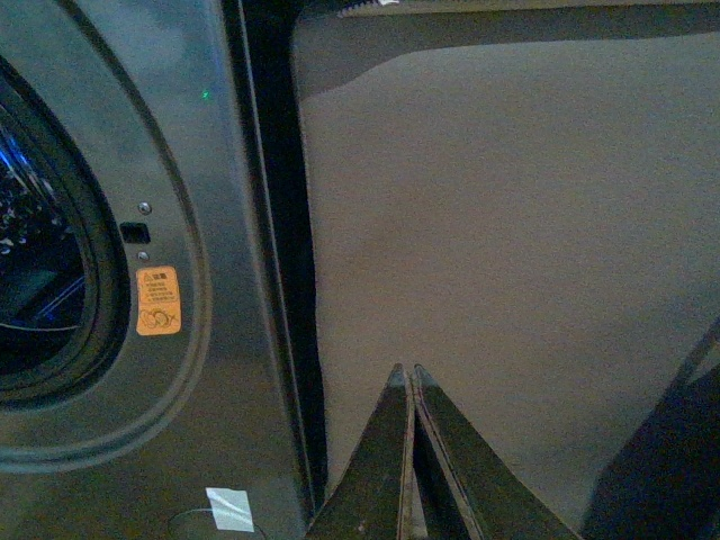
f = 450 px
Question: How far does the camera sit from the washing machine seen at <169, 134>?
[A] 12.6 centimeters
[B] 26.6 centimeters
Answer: B

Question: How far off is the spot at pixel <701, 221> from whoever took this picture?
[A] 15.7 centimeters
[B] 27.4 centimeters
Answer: B

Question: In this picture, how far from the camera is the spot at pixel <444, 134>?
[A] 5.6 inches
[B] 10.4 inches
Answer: B

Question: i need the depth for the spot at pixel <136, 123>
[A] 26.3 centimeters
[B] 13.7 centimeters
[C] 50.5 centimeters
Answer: A

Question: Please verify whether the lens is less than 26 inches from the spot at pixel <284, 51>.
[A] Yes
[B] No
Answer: A

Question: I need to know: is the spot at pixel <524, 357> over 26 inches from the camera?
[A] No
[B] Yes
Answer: A

